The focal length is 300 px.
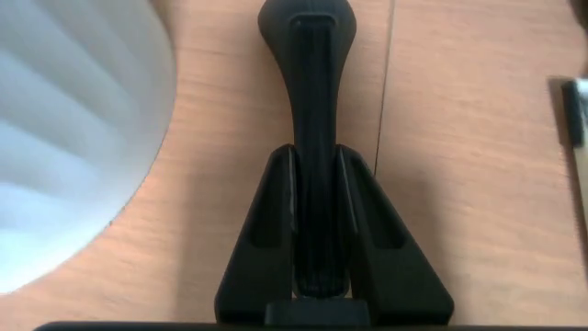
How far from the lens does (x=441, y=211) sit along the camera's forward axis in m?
0.143

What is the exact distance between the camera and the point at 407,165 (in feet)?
0.495

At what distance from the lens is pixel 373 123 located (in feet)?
0.523

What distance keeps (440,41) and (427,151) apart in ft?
0.246

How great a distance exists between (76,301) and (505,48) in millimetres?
261

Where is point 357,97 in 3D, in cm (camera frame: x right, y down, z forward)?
(3.6, -3.7, 16.5)

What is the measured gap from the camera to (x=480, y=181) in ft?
0.486

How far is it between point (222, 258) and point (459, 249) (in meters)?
0.108

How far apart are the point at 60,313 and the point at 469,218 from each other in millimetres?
191

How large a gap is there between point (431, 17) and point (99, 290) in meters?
0.234

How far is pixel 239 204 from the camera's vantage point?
145mm

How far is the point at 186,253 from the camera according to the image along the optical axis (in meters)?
0.136

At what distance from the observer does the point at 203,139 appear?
154 mm

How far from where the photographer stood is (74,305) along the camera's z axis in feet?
0.428

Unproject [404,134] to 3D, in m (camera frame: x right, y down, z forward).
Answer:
(0.059, -0.016, 0.158)

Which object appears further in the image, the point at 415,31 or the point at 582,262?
the point at 415,31

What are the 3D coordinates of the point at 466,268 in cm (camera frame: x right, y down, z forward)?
(7.8, 4.7, 13.3)

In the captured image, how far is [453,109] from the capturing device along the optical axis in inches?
6.42

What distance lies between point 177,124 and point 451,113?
0.146 meters
